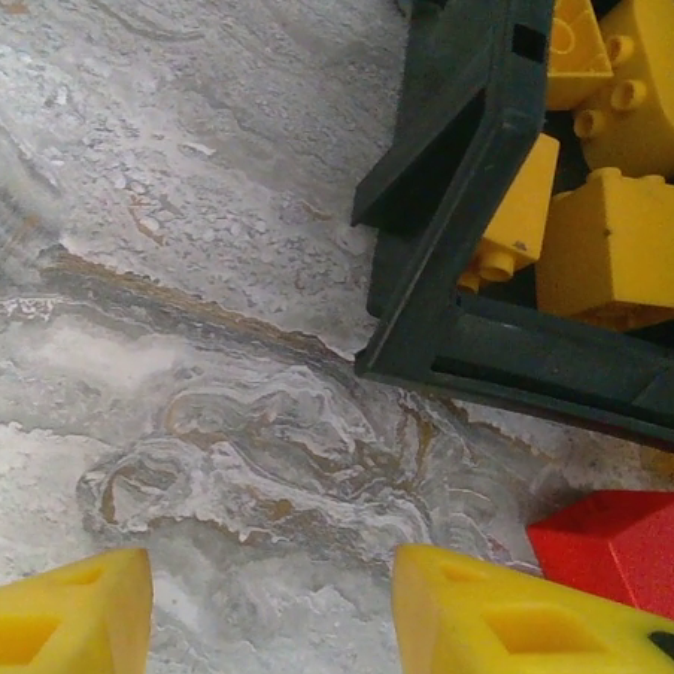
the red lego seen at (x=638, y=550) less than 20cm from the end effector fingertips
yes
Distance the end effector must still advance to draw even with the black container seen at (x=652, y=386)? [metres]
About 0.065m, forward only.
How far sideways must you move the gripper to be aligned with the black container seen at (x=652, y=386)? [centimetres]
Close to 10.0cm right.
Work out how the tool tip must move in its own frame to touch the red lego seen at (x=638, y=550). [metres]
Move 0.096m right, 0.038m down and 0.046m forward.
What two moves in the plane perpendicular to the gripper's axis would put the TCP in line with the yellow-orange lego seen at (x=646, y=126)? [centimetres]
Move the gripper 12.0cm right and 5.9cm up.
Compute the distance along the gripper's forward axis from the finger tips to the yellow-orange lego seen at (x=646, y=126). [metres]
Still 0.131m.
